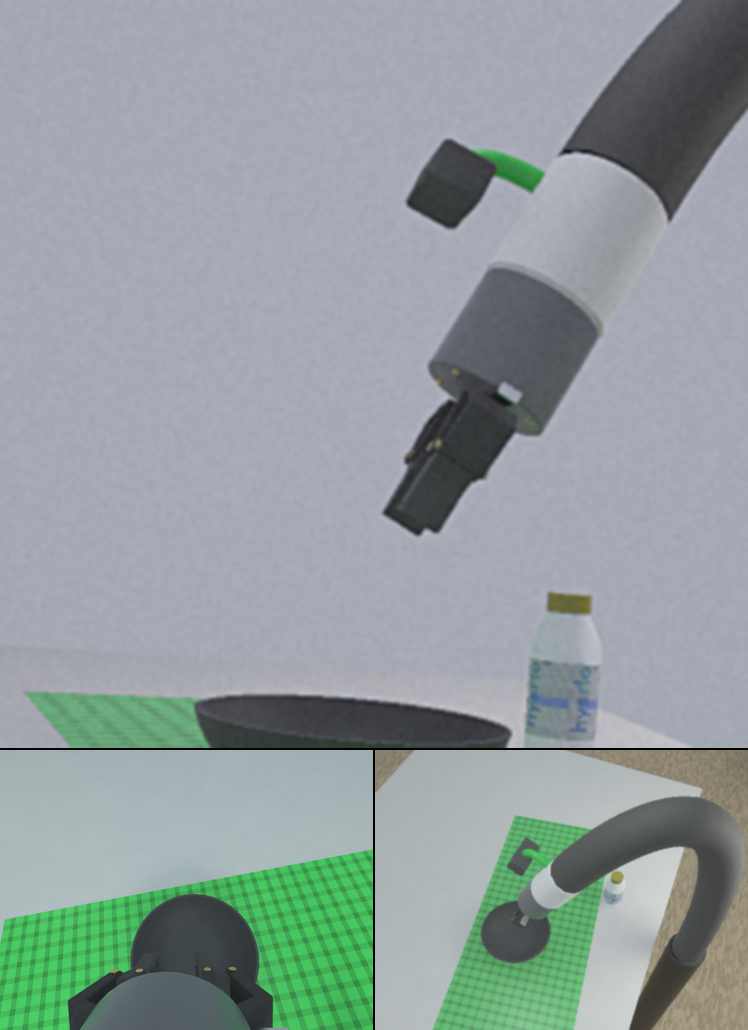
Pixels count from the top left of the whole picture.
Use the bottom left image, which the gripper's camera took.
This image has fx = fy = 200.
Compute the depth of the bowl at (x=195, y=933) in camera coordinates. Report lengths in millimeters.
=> It's about 307 millimeters away.
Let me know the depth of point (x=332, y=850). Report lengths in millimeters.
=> Maybe 348 millimeters.
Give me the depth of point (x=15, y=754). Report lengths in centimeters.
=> Point (x=15, y=754) sits about 51.9 centimeters away.
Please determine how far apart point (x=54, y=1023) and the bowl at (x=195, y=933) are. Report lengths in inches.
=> Approximately 8.9 inches.
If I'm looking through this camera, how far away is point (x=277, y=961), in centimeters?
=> About 28.7 centimeters from the camera.
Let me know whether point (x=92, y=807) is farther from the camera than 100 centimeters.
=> nope
